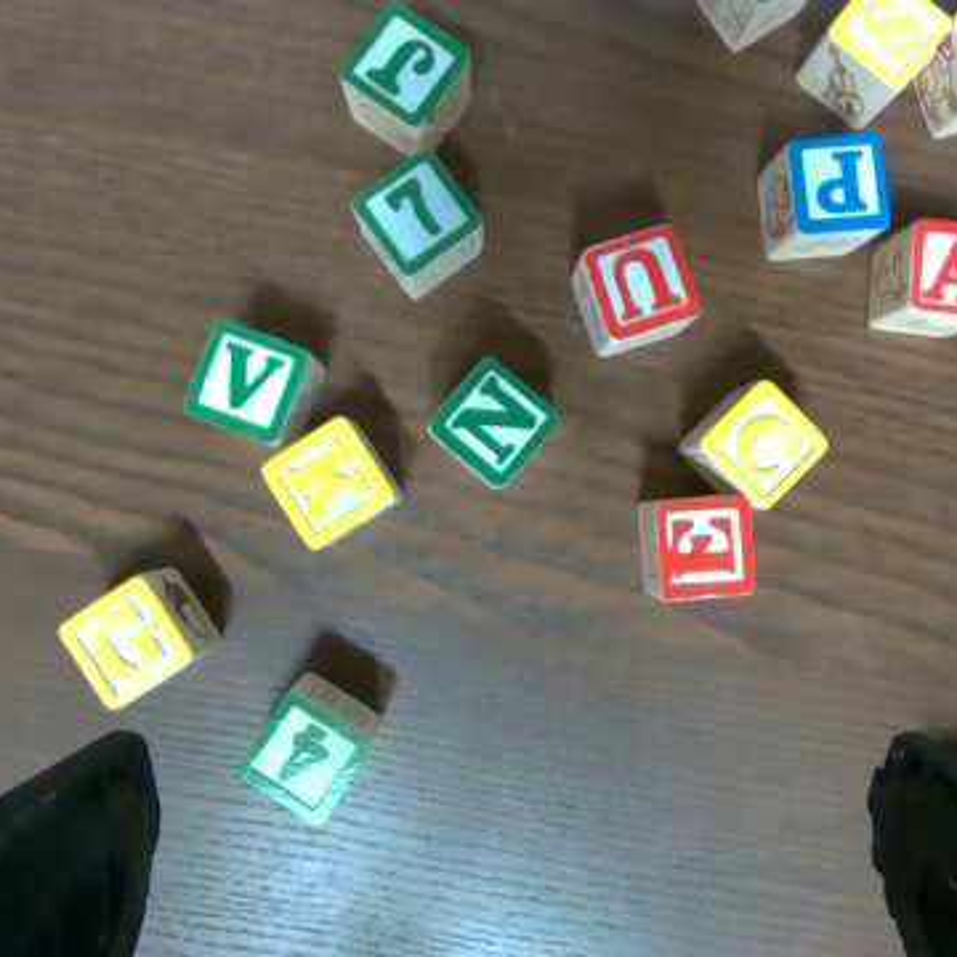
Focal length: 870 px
Aligning the TCP with the pale yellow-faced cube at (328,479) requires a shift to the left.
The left-right offset of the green block at (493,424) with respect to the end effector is 0.004 metres to the left.
The green block at (493,424) appears at a camera distance of 0.260 metres.
